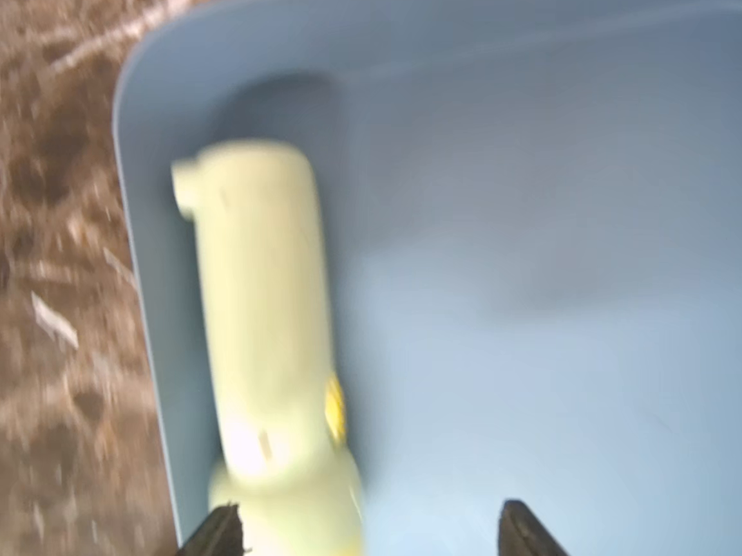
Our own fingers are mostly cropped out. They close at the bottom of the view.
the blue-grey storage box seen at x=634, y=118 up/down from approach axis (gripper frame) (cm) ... 7.2 up
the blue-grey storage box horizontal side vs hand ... right
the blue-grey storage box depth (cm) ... 12.2
